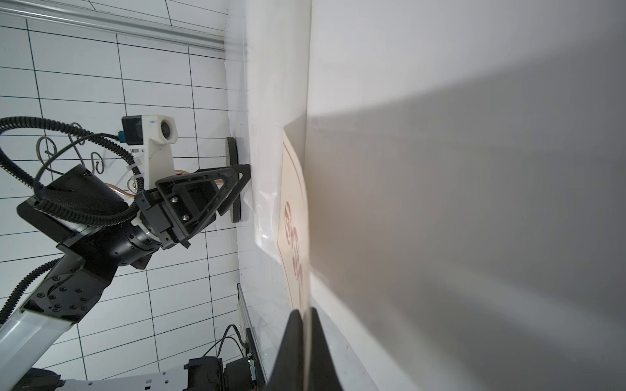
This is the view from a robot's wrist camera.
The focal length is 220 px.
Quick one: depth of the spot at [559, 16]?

4.2 cm

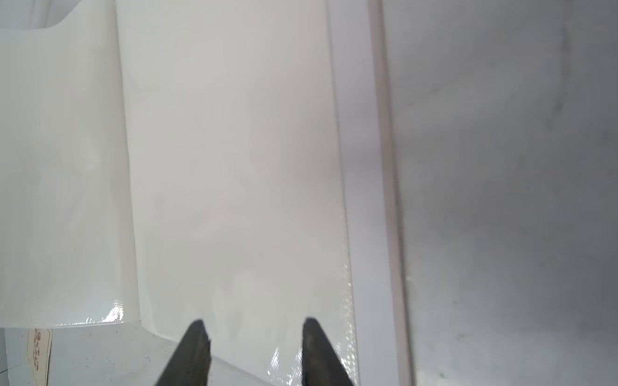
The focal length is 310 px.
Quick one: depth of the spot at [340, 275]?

14.5 cm

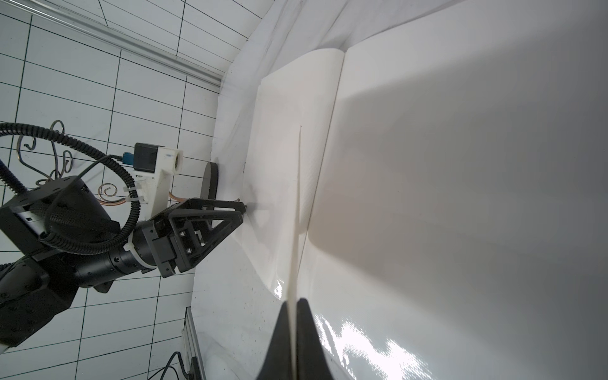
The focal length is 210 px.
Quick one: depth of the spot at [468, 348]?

10.0 cm

